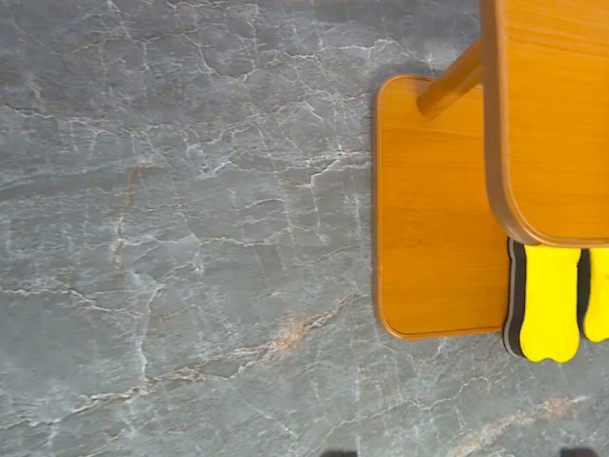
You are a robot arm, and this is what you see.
The orange shelf at pixel column 575, row 115 appears at a camera distance of 13 centimeters.
From the viewpoint of this photo, the spot at column 43, row 88 is 25 centimeters away.
Straight-line distance, the spot at column 43, row 88 to the orange shelf at pixel column 575, row 115: 23 centimeters.
Between the spot at column 600, row 61 and the spot at column 131, row 167, the more distant from the lens is the spot at column 131, row 167.
A string stretched from the spot at column 473, row 276 to the spot at column 360, row 171 would measure 8 centimeters.
The camera is separated from the spot at column 167, row 397 by 25 centimeters.
